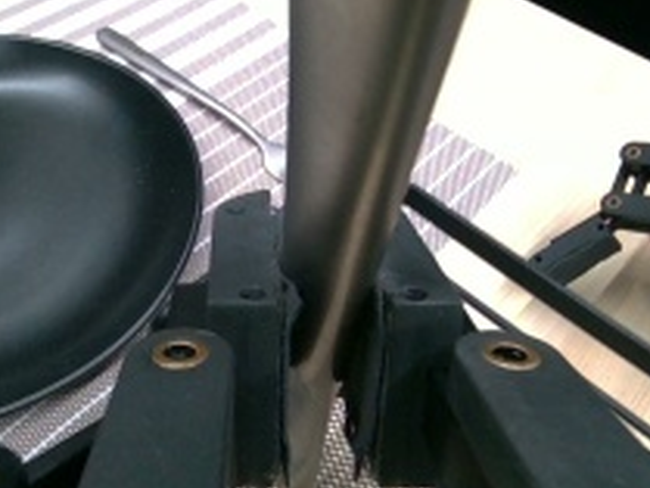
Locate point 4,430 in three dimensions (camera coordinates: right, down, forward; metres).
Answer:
(-0.114, 0.067, 0.231)

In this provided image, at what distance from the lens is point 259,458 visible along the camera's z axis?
8.2 cm

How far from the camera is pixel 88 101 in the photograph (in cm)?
31.2

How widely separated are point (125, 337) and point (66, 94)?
0.15m

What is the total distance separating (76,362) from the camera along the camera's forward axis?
22.7 cm

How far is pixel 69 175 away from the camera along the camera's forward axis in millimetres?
293

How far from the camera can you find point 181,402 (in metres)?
0.06

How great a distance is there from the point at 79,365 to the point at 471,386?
0.601 ft

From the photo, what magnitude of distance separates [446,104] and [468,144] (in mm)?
31

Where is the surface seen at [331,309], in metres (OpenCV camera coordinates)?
(0.000, 0.008, 0.085)

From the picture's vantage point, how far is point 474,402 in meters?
0.07

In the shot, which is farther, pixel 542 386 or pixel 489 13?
pixel 489 13

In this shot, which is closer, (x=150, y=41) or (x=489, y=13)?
(x=150, y=41)

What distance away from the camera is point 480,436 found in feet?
0.22

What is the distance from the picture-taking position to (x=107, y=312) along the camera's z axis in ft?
0.81

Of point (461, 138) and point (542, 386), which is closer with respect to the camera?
point (542, 386)

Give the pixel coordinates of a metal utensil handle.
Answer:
(374, 79)

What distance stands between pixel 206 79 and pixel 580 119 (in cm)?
20.0
